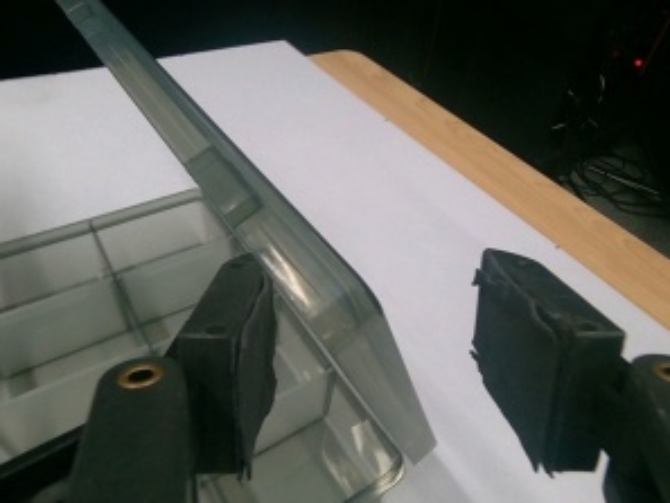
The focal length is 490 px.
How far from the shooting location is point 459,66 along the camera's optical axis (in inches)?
57.37

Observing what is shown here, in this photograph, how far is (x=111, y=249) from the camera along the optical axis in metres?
0.281

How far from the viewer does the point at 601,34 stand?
140.5 cm

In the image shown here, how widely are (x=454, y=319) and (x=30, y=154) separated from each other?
0.333 m

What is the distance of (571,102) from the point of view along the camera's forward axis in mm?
1513

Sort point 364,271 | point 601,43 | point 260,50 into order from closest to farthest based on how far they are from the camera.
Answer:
point 364,271
point 260,50
point 601,43

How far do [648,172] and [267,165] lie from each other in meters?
1.748

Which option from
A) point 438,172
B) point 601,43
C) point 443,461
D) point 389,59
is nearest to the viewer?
point 443,461

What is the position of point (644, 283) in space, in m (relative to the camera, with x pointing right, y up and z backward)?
(0.228, -0.023, -0.360)

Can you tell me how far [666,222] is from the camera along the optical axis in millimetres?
1606

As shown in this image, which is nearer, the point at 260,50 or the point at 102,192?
the point at 102,192

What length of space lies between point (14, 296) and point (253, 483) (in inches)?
6.60

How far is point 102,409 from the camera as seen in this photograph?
5.8 centimetres

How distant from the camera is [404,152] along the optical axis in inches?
16.87

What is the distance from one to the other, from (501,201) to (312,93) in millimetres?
214

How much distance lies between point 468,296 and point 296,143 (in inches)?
7.95

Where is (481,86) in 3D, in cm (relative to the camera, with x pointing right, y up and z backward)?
(43.7, 49.0, -146.4)

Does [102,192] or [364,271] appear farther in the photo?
[102,192]

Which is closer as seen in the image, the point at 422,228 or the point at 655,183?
the point at 422,228

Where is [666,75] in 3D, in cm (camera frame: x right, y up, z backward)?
(105.9, 56.2, -156.4)

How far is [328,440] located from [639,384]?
0.624 ft

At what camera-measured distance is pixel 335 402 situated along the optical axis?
231mm

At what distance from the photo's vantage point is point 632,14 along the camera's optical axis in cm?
151.6
